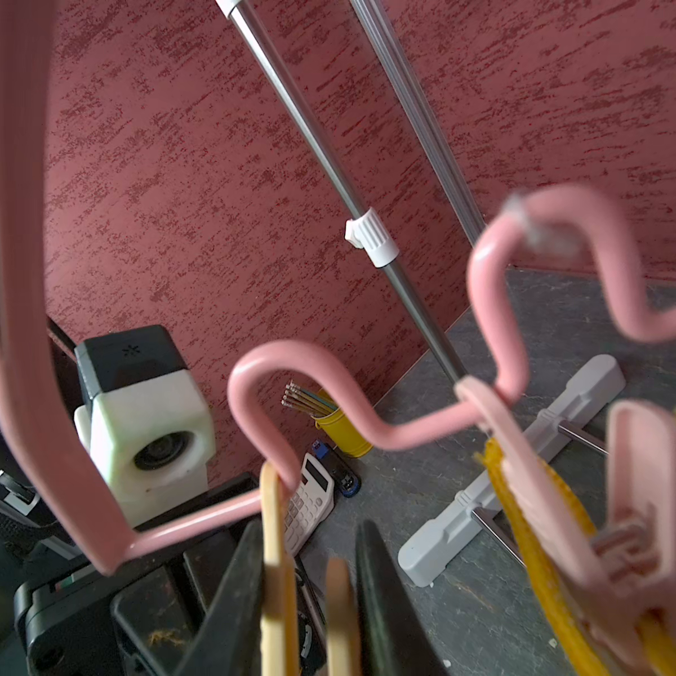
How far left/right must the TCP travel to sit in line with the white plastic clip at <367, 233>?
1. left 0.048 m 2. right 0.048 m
2
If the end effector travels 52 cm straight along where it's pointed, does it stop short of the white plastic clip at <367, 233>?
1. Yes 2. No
2
